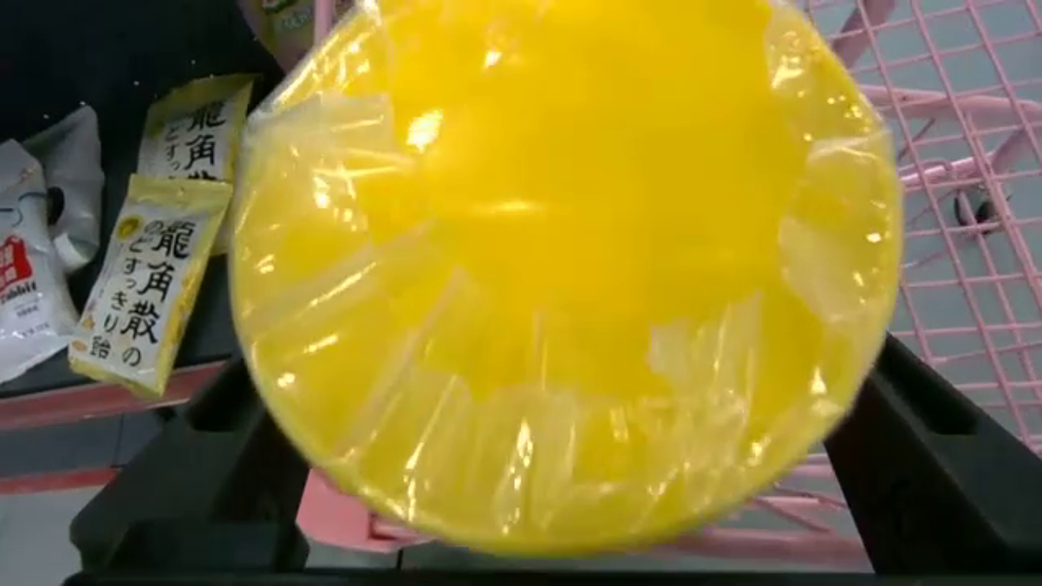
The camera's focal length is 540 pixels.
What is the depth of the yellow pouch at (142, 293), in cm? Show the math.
Actual span ~ 18.5 cm
Endpoints: (112, 382), (182, 180)
Span in pixels = sqrt((182 - 112)**2 + (382 - 180)**2) = 214 px
Distance from the camera = focal length * actual span / span in pixels = 540 * 18.5 / 214 = 46.7 cm
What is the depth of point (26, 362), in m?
0.502
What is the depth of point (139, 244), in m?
0.470
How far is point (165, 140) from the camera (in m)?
0.507
